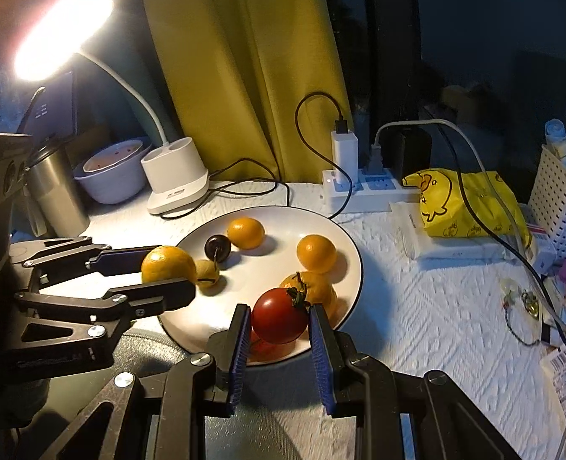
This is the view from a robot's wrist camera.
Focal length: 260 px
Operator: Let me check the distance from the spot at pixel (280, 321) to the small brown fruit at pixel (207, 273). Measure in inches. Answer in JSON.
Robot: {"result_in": 5.0}
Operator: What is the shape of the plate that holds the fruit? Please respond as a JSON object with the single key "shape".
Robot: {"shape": "round"}
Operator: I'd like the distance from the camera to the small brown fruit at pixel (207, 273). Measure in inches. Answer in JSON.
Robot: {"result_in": 8.6}
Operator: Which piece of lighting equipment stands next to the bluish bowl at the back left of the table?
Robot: A white desk lamp
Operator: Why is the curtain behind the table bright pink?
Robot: The curtain is not pink; it is yellow.
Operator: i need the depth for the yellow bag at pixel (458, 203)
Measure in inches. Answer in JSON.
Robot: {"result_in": 7.7}
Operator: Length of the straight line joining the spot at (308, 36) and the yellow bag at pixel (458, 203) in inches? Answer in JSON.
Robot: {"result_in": 9.0}
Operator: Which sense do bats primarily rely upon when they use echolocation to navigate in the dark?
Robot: Bats primarily rely upon their sense of hearing when they use echolocation.
